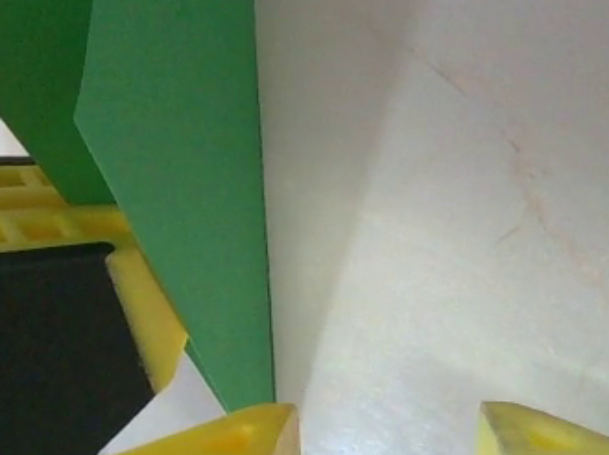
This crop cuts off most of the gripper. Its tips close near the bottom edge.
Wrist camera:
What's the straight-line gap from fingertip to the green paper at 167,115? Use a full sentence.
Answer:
The separation between the fingertips and the green paper at 167,115 measures 80 mm.
